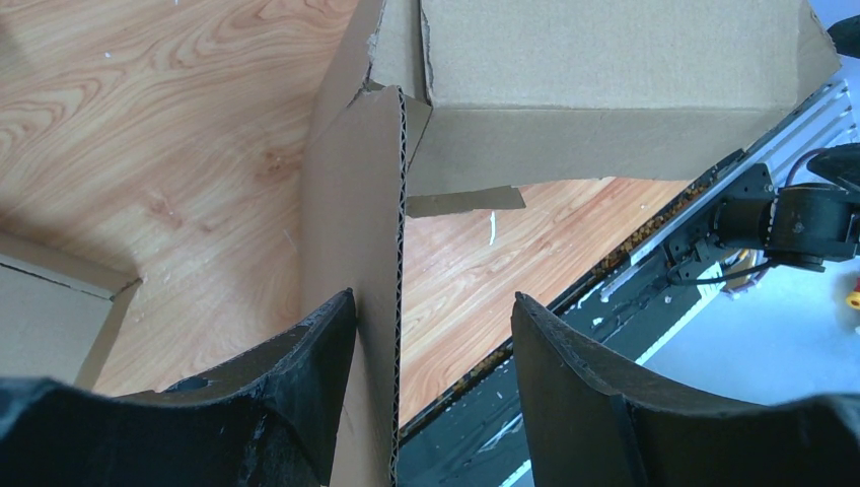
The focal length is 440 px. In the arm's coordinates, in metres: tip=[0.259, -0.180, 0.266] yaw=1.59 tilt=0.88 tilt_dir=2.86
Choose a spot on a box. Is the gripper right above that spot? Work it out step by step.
Box: at (67, 296)
Where the gripper would land: (334, 246)
Error right in the image ≈ -0.174 m
Error up in the image ≈ -0.026 m
Image right, in the arm's axes = (cos(yaw), sin(yaw)) = (cos(1.59), sin(1.59)) = (-0.019, 1.000)
Image up, in the arm's axes = (-sin(yaw), cos(yaw)) = (-1.000, -0.019)
Move = error right * image right + error up * image up = -0.174 * (-0.019, 1.000) + (-0.026) * (-1.000, -0.019) = (0.029, -0.174) m
New position = tip + move = (0.259, -0.180) + (0.029, -0.174) = (0.288, -0.354) m
Length of the move = sqrt(0.029^2 + (-0.174)^2) = 0.176 m
Lined up (within 0.02 m)? 0.176 >= 0.02, so no
